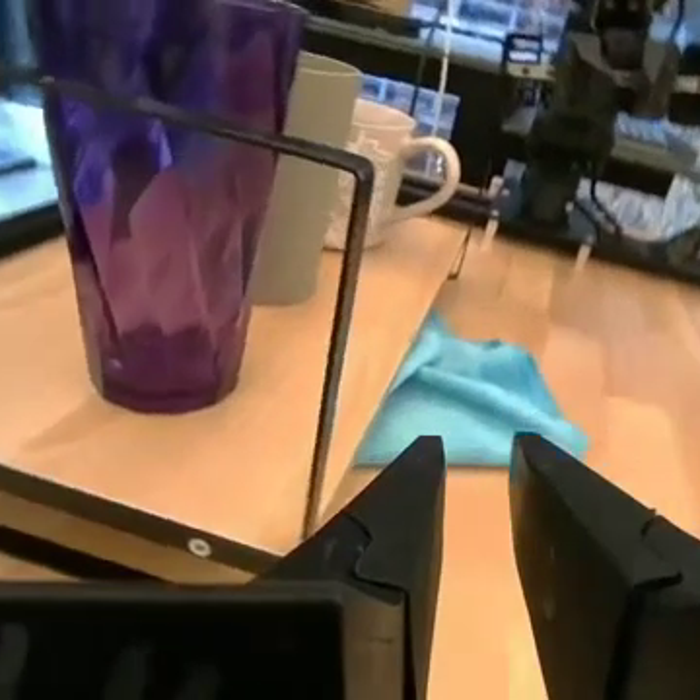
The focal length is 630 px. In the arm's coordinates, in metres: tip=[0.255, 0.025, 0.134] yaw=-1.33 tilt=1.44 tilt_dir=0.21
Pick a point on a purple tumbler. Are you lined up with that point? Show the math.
Purple tumbler: at (164, 185)
Spot straight below the gripper: below the picture
Gap right in the picture ≈ -0.098 m
Gap up in the picture ≈ 0.121 m
Picture right, in the arm's axes = (cos(yaw), sin(yaw)) = (cos(-1.33), sin(-1.33)) = (0.238, -0.971)
Picture up, in the arm's axes = (-sin(yaw), cos(yaw)) = (0.971, 0.238)
Move = gap right · picture right + gap up · picture up = -0.098 · (0.238, -0.971) + 0.121 · (0.971, 0.238) = (0.094, 0.124) m
Target = tip + move = (0.255, 0.025) + (0.094, 0.124) = (0.349, 0.149) m
Length of the move = √(0.094² + 0.124²) = 0.156 m
Lined up (within 0.02 m)? 0.156 ≥ 0.02, so no
